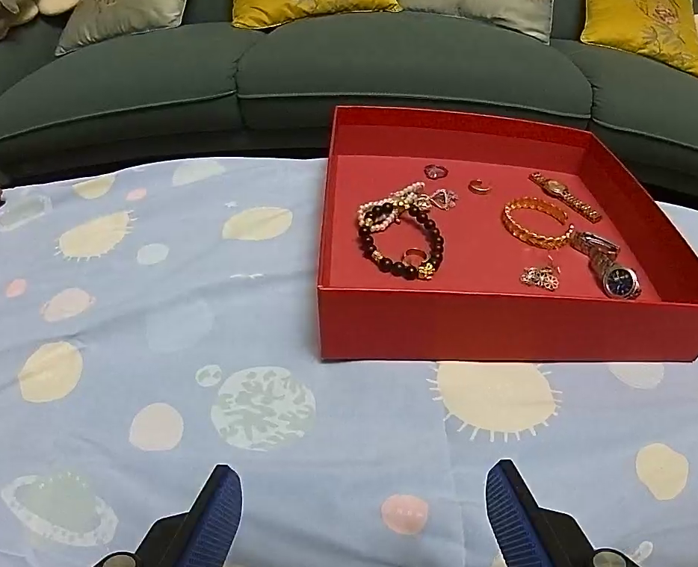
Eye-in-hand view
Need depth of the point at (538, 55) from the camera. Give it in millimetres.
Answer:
The depth is 857 mm.
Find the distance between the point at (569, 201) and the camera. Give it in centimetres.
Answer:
Maybe 36.2 cm.
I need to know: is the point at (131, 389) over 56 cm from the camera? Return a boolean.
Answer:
False
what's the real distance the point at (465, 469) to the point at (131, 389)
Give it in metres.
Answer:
Around 0.175 m, point to point.
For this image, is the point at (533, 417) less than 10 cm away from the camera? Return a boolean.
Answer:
False
